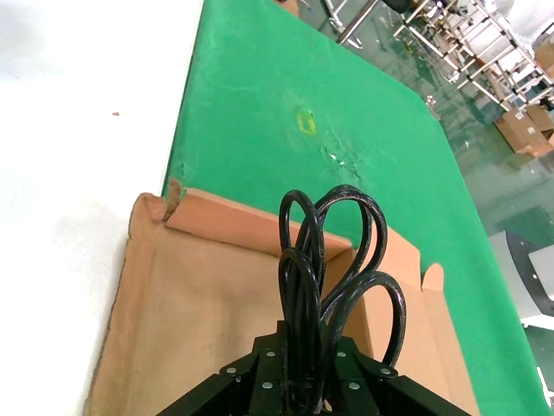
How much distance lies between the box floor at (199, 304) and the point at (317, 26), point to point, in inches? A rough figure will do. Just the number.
107
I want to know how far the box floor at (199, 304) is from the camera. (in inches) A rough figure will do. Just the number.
11
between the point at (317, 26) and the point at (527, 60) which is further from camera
point at (527, 60)
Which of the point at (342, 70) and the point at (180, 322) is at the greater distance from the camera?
point at (342, 70)
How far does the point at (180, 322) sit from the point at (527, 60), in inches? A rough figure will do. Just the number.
195
